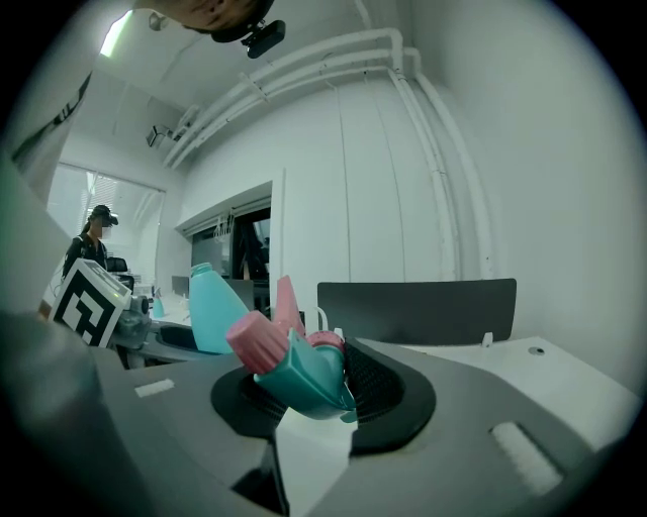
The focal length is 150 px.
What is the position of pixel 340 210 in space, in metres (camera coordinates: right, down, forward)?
(0.099, -0.305, 0.882)

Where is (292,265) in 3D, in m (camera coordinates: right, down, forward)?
(-0.203, 0.025, 0.981)

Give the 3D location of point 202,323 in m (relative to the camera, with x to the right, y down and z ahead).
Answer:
(-0.126, 0.065, 0.127)

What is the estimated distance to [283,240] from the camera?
1.018 meters

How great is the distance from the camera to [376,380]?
0.068 meters

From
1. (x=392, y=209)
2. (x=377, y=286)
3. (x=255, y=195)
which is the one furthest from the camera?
(x=255, y=195)

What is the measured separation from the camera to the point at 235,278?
1549 mm

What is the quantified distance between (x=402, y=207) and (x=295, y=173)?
77.6 centimetres

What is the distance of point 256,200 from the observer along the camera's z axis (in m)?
1.354

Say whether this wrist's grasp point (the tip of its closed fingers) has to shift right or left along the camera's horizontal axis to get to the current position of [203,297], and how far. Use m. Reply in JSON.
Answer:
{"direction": "left", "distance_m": 0.120}

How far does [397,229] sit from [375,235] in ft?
0.405

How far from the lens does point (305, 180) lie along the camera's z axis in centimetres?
98.0

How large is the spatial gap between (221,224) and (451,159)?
2.163 metres

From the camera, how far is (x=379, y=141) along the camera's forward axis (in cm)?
79.7

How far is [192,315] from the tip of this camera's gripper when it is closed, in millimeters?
141

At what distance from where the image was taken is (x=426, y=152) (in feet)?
2.115

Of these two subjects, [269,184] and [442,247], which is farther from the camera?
[269,184]

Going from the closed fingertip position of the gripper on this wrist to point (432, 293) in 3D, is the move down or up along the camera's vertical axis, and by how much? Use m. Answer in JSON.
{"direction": "down", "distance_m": 0.056}

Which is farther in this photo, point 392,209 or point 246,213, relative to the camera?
point 246,213

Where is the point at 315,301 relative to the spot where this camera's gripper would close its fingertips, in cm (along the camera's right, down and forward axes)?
(-4.1, 19.3, 80.5)

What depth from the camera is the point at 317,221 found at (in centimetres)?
93.2

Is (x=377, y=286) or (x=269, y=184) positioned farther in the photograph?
(x=269, y=184)

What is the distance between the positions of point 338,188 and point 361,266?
50.2 cm

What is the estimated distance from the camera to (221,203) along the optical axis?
1359 mm

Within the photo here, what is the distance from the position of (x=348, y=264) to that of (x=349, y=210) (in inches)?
12.42

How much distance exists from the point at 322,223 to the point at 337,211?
0.372 ft

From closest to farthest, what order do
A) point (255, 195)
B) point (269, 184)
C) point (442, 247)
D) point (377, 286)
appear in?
point (377, 286), point (442, 247), point (269, 184), point (255, 195)
